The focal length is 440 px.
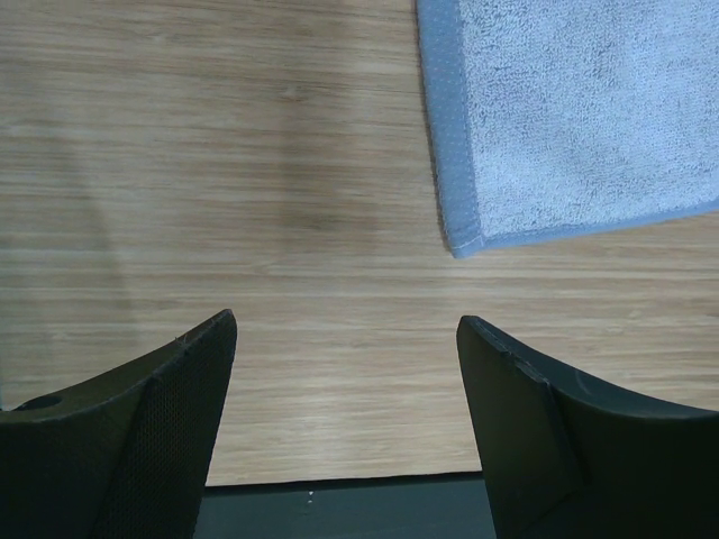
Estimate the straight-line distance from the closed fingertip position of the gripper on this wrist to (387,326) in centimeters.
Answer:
6.8

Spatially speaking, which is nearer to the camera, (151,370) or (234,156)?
(151,370)

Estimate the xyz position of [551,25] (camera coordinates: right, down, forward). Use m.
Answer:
(0.074, -0.096, 0.169)

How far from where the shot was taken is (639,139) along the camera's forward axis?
0.19 m

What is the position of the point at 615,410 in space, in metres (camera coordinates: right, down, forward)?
(0.041, 0.022, 0.070)

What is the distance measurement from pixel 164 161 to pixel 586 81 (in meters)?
0.17

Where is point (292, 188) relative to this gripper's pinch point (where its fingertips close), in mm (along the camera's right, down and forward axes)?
(-25, -53, 33)

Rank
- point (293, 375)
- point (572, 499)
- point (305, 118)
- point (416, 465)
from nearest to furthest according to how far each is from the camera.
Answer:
point (572, 499) < point (305, 118) < point (293, 375) < point (416, 465)

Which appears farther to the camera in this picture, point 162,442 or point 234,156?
point 234,156

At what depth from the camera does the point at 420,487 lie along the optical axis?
26.0 centimetres

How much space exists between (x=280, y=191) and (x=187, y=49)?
60 millimetres

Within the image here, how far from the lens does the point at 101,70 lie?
156 mm

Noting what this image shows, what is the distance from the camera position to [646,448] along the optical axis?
5.6cm

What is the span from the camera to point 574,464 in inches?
2.91

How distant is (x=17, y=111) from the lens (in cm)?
15.8

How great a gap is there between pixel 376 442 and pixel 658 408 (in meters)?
0.19

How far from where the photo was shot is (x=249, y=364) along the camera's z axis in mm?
214

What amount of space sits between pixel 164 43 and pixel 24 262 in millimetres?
107

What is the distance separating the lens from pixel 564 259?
0.21 m

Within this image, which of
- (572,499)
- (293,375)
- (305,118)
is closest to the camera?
(572,499)

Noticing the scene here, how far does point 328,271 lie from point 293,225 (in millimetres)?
26

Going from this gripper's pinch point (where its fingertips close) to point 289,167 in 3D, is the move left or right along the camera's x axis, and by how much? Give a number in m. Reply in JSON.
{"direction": "left", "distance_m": 0.026}

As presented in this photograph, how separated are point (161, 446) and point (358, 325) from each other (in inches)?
5.07

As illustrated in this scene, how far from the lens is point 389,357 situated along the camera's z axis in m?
0.22

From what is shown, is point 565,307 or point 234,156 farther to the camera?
point 565,307

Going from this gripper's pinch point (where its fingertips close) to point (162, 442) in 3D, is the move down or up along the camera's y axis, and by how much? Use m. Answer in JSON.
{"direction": "down", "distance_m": 0.017}

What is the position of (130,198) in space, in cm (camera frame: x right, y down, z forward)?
(-9.2, -3.0, 17.5)
